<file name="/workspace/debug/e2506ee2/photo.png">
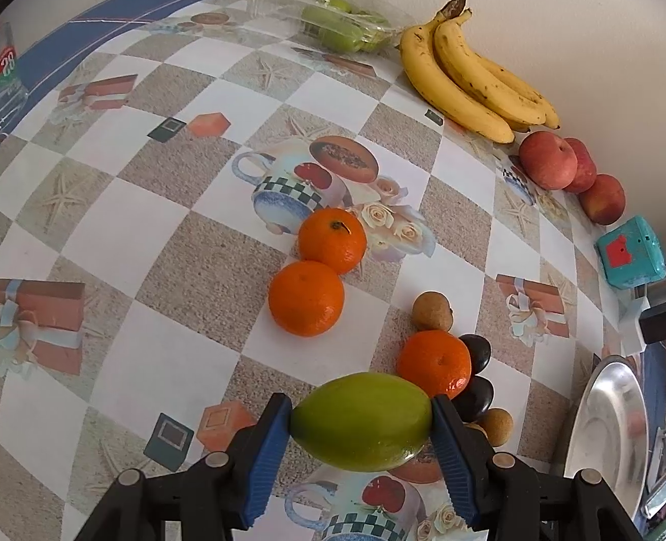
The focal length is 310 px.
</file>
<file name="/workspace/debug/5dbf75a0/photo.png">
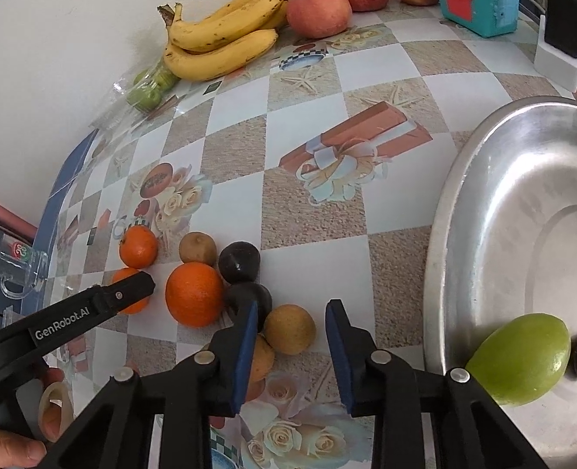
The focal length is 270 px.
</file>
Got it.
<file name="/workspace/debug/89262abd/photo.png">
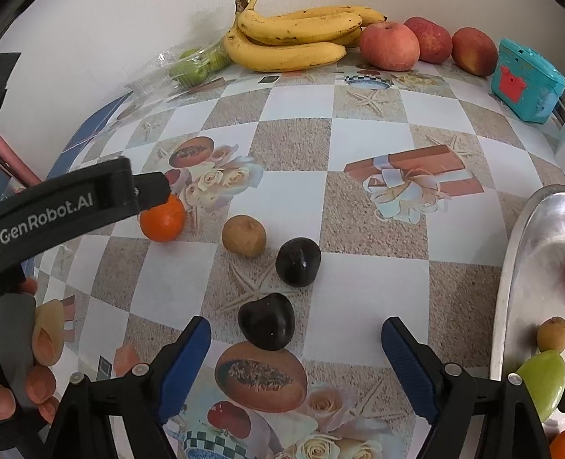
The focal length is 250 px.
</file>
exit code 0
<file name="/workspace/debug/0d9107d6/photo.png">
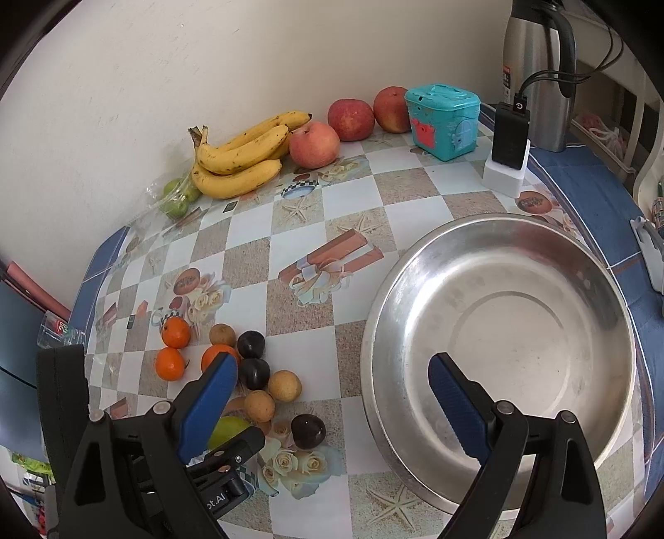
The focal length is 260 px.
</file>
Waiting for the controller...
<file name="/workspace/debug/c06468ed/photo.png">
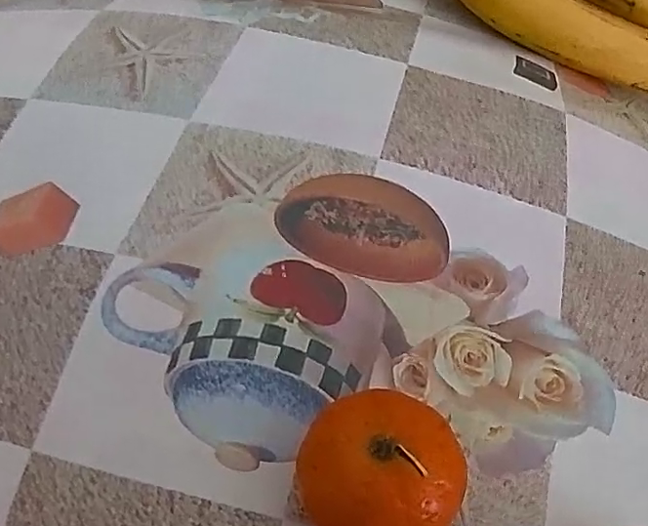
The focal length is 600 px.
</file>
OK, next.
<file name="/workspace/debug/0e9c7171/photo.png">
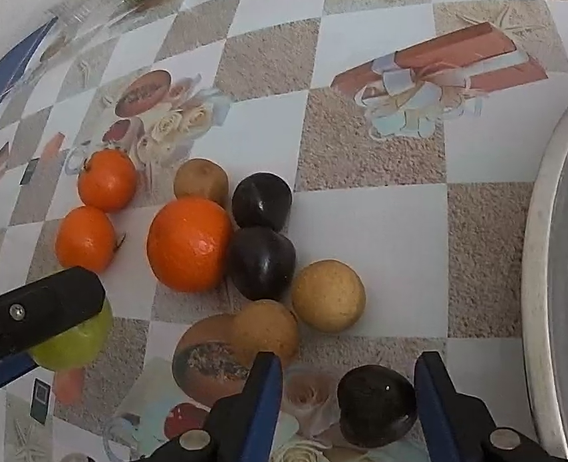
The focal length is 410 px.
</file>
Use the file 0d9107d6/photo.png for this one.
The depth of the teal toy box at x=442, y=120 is 23.2 cm.
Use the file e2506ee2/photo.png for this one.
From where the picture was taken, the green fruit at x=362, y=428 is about 9.4 cm away.
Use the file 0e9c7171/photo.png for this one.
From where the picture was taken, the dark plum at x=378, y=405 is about 11.4 cm away.
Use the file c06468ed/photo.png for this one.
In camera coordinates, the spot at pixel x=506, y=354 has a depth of 16.7 cm.
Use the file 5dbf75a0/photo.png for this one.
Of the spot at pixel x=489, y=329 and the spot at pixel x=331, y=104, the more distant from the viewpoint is the spot at pixel x=331, y=104.
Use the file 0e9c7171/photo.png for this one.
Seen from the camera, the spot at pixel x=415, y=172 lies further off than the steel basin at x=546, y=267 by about 6.5 cm.
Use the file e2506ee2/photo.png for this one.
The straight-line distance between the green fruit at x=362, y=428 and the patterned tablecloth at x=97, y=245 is 17.6 cm.
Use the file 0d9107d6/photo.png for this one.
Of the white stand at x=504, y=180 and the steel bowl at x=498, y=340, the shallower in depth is the steel bowl.
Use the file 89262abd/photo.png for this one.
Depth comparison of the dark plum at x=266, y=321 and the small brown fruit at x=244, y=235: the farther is the small brown fruit.
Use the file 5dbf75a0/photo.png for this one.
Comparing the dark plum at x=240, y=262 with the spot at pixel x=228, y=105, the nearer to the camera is the dark plum at x=240, y=262.
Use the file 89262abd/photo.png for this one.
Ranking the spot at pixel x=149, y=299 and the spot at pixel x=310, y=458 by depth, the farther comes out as the spot at pixel x=149, y=299.
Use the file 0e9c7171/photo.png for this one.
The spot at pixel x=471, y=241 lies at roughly 14.2 cm from the camera.
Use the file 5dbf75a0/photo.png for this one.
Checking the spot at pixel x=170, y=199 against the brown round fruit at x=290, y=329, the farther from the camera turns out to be the spot at pixel x=170, y=199.
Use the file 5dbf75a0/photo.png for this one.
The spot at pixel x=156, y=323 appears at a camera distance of 18.5 cm.
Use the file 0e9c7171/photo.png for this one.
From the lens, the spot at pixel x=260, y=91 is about 22.3 cm away.
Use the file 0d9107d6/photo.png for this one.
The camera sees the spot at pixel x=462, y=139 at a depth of 25.3 cm.
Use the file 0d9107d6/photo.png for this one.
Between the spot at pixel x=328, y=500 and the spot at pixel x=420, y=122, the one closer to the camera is the spot at pixel x=328, y=500.
